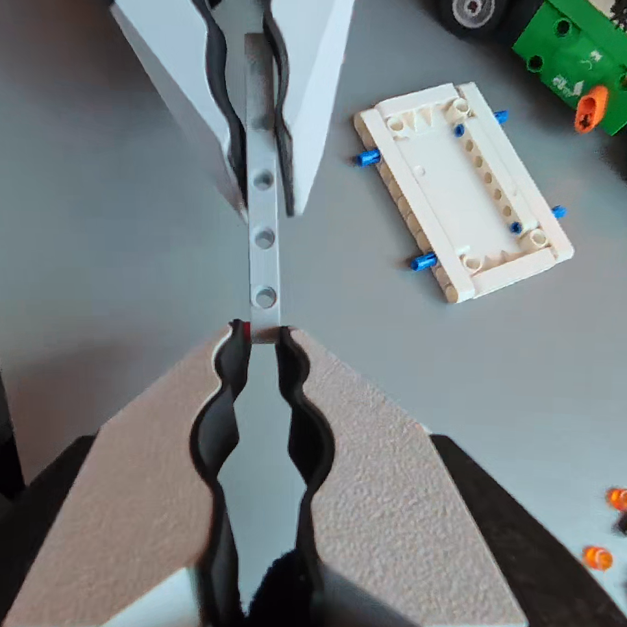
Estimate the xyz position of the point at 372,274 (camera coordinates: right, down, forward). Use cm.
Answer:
(2.1, -1.2, 20.6)

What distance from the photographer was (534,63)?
0.818ft

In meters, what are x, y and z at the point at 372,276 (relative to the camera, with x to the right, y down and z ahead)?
(0.021, -0.012, 0.206)

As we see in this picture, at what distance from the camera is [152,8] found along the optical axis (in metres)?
0.142

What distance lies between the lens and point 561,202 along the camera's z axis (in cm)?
24.1

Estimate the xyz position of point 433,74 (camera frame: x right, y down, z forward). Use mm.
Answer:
(50, -100, 252)

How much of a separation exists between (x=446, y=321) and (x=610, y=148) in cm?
12.3

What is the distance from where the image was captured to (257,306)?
0.138 meters

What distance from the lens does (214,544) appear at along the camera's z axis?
6.9 centimetres

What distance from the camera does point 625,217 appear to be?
0.246 metres

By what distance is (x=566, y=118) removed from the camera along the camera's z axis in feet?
0.853

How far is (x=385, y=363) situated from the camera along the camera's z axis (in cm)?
19.3

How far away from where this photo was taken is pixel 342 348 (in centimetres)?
19.1
